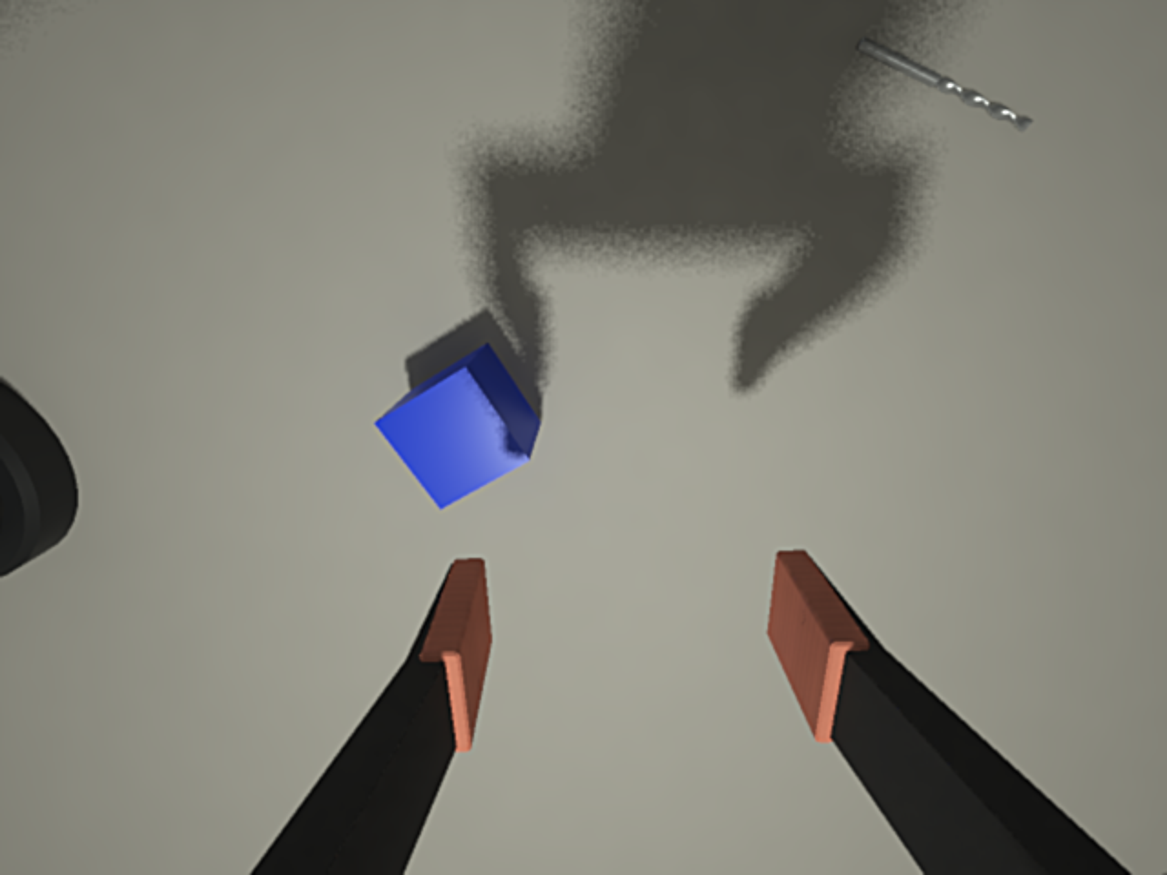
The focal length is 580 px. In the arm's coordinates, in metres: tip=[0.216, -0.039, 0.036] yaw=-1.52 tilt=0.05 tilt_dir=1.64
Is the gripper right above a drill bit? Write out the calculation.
Drill bit: pixel (936, 81)
Going straight down, the gripper lands at: (620, 440)
Error right in the image ≈ 0.092 m
Error up in the image ≈ 0.113 m
Image right, in the arm's axes = (cos(yaw), sin(yaw)) = (cos(-1.52), sin(-1.52)) = (0.051, -0.999)
Image up, in the arm's axes = (-sin(yaw), cos(yaw)) = (0.999, 0.051)
Move = error right × image right + error up × image up = 0.092 × (0.051, -0.999) + 0.113 × (0.999, 0.051) = (0.118, -0.086) m
Goal = tip + move = (0.216, -0.039) + (0.118, -0.086) = (0.334, -0.125) m
Distance to move = √(0.118² + (-0.086)²) = 0.146 m
Lined up (within 0.02 m)? 0.146 ≥ 0.02, so no
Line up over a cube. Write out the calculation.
Cube: pixel (462, 427)
Going straight down, the gripper lands at: (620, 440)
Error right in the image ≈ -0.050 m
Error up in the image ≈ 0.019 m
Image right, in the arm's axes = (cos(yaw), sin(yaw)) = (cos(-1.52), sin(-1.52)) = (0.051, -0.999)
Image up, in the arm's axes = (-sin(yaw), cos(yaw)) = (0.999, 0.051)
Move = error right × image right + error up × image up = -0.050 × (0.051, -0.999) + 0.019 × (0.999, 0.051) = (0.016, 0.051) m
Goal = tip + move = (0.216, -0.039) + (0.016, 0.051) = (0.232, 0.012) m
Distance to move = √(0.016² + 0.051²) = 0.053 m
Lined up already (within 0.02 m)? 0.053 ≥ 0.02, so no
